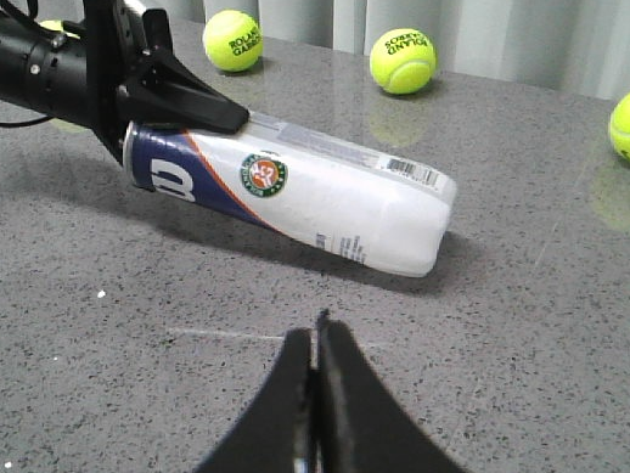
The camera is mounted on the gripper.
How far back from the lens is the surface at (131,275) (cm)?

40.3 cm

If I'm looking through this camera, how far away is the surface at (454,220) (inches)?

17.7 in

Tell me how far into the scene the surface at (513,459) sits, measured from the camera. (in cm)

29.6 cm

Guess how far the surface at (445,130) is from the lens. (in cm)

56.7 cm

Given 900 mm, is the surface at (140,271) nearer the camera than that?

Yes

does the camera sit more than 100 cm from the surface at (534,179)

No

